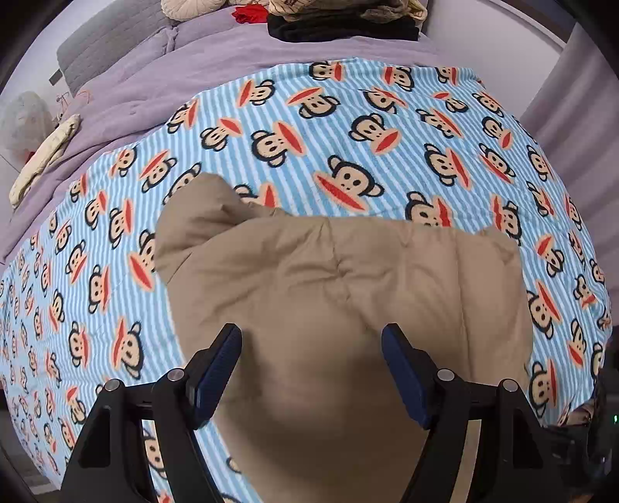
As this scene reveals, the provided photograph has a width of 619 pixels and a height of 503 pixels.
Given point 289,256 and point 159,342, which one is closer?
point 289,256

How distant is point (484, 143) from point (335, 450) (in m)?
0.482

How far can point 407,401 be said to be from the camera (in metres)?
0.072

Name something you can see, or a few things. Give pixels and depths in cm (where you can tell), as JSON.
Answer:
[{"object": "purple bedsheet", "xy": [163, 78]}, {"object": "cream cloth", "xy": [43, 154]}, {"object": "grey headboard", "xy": [105, 47]}, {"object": "tan padded jacket", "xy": [340, 293], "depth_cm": 13.0}]

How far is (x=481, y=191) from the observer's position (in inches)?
10.84

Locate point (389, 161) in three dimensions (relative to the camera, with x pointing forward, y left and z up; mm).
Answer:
(295, -106, 142)

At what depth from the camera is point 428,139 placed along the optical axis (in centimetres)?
30.7

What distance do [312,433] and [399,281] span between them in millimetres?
98

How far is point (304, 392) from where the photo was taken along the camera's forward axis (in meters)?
0.110

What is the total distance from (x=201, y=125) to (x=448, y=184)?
415 mm

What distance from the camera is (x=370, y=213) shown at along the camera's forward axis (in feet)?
0.877

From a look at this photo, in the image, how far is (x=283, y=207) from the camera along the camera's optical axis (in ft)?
0.893

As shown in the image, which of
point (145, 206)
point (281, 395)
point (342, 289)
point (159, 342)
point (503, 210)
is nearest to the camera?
point (281, 395)

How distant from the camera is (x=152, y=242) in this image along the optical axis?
11.03 inches

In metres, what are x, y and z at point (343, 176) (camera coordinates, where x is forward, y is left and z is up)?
(0.288, -0.040, 0.112)

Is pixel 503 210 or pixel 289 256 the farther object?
pixel 503 210

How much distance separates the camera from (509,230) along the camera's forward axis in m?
0.263

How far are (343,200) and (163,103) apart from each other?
467 millimetres
